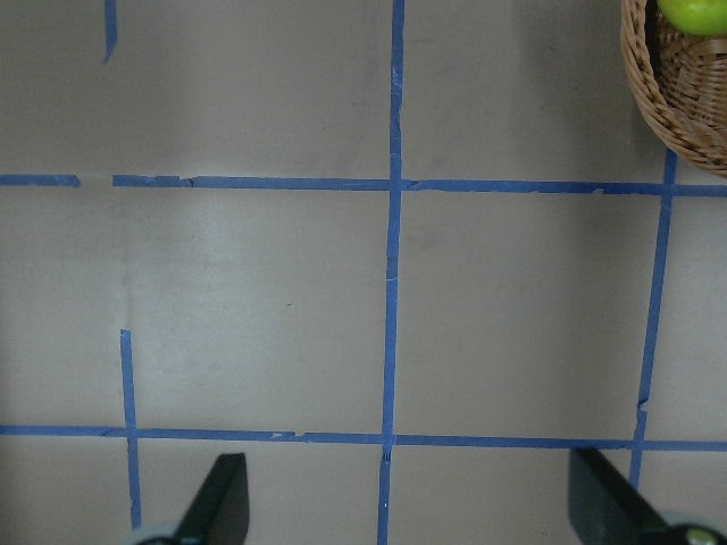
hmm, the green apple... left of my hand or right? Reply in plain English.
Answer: Confirmed: right.
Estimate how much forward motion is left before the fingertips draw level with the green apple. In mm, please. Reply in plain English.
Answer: Around 239 mm forward.
